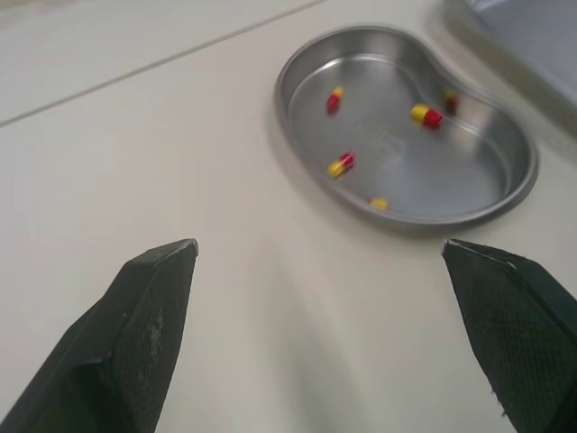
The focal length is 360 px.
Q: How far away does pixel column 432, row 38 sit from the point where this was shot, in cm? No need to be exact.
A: 28 centimeters
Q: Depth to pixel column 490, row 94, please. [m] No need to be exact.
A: 0.23 meters
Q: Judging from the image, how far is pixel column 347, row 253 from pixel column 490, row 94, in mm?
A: 150 millimeters
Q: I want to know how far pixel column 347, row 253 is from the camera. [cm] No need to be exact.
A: 19 centimeters
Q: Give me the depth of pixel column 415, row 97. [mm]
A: 243 millimeters
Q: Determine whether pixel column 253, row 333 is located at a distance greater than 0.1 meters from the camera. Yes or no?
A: yes
